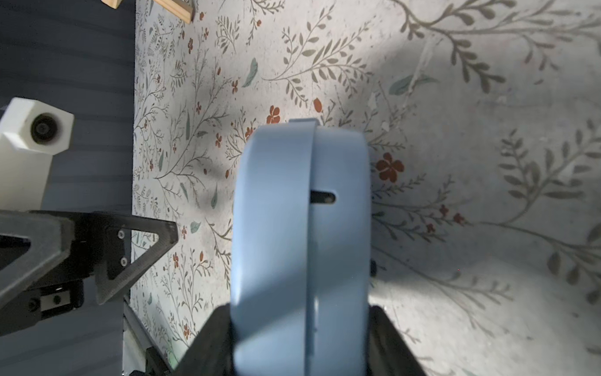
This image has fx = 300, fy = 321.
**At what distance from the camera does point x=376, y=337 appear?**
83 millimeters.

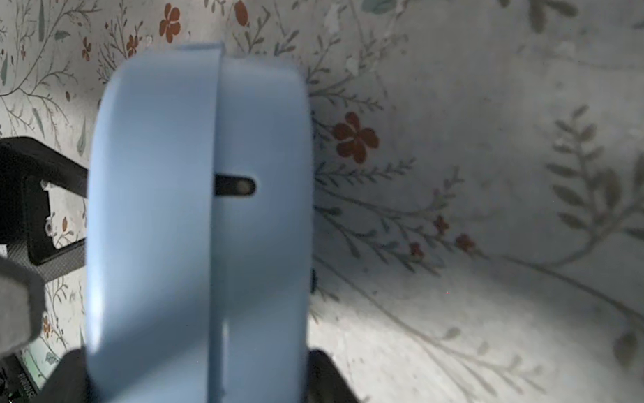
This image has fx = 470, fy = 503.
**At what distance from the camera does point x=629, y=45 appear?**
104 millimeters.

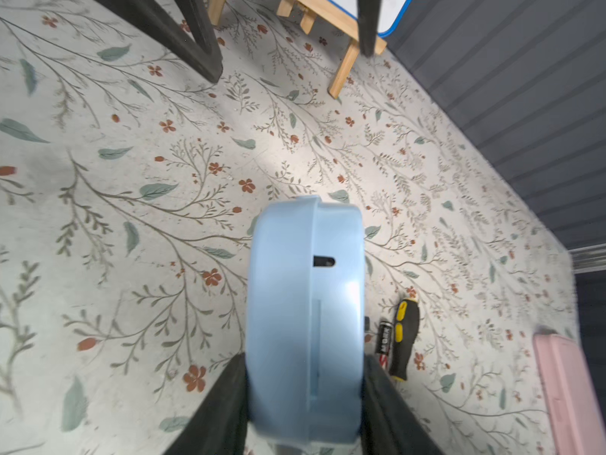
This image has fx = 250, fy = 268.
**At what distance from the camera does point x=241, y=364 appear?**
88 millimeters.

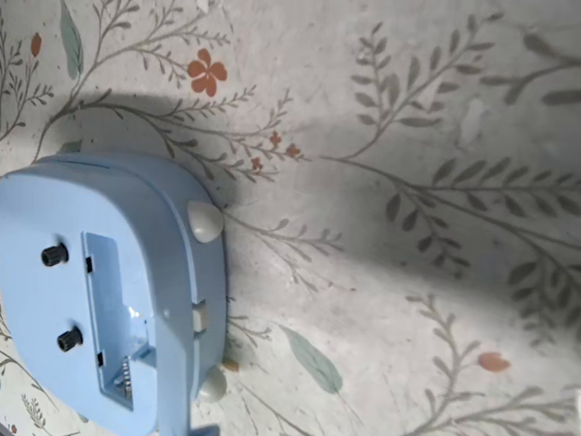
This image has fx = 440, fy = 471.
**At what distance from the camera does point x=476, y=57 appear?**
113 millimeters.

